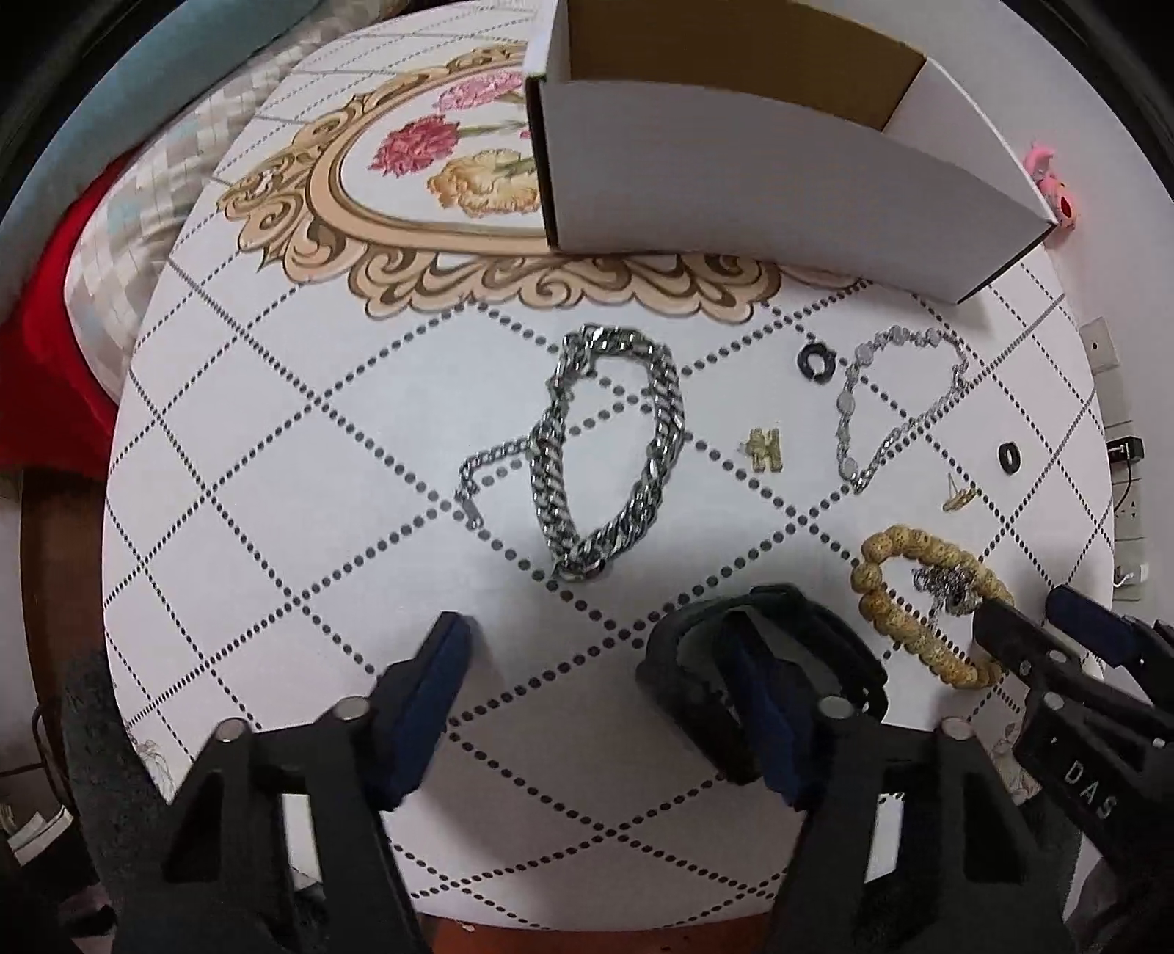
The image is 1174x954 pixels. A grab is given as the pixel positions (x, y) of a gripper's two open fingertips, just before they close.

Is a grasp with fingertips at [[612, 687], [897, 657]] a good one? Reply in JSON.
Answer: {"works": true}

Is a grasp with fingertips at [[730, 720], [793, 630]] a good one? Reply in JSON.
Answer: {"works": false, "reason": "too_narrow"}

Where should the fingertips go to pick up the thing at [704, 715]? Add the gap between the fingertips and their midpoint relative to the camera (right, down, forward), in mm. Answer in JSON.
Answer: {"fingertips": [[674, 784], [839, 558]], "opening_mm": 79, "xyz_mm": [47, 48, 110]}

